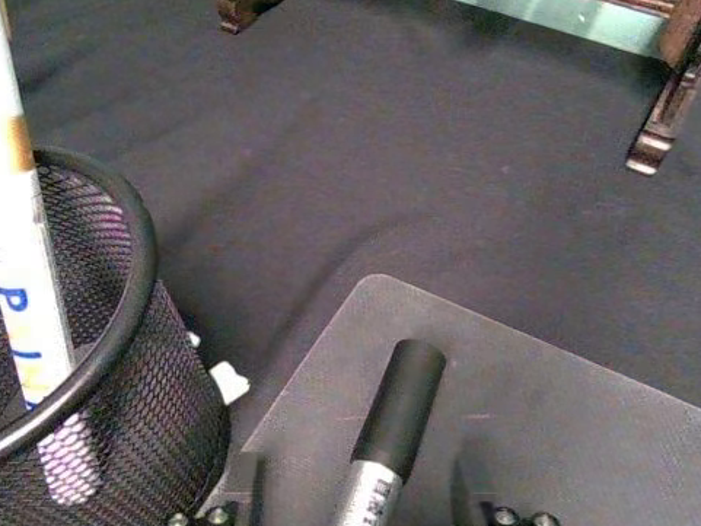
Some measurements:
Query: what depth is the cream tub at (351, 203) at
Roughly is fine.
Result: I can't spot any cream tub.
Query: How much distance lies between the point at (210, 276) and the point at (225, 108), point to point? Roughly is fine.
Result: 116 mm.
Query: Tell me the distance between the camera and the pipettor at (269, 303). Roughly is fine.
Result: I can't tell, because I don't see any pipettor.
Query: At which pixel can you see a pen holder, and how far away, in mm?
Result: (0, 381), 189 mm
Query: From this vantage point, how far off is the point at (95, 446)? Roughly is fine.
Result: 121 mm.
